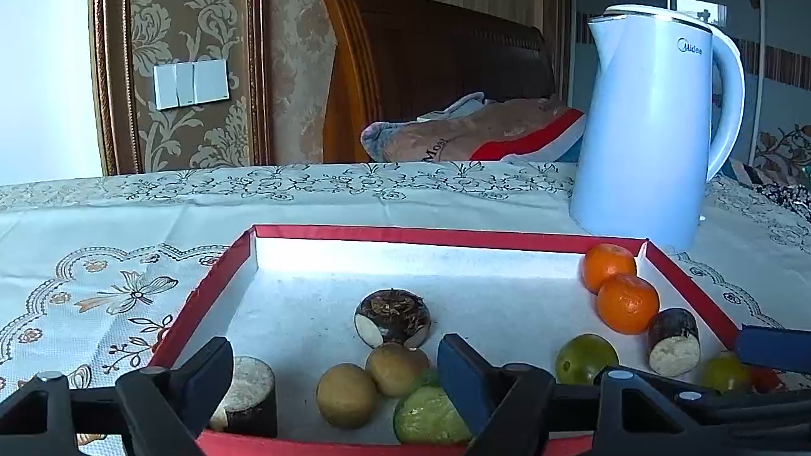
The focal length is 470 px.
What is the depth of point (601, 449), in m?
0.061
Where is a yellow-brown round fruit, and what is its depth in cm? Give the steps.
Position in the image: (346, 391)
Edge pixels: (319, 410), (374, 383)
Apparent size = sqrt((374 - 319)**2 + (410 - 383)**2) = 61 px
Real size ~ 2.8 cm
Distance from the camera = focal length * real size / apparent size = 470 * 2.8 / 61 = 21.6 cm
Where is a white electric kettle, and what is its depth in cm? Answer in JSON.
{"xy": [648, 162], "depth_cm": 36.4}
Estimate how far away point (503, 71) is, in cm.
189.4
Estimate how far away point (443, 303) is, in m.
0.303
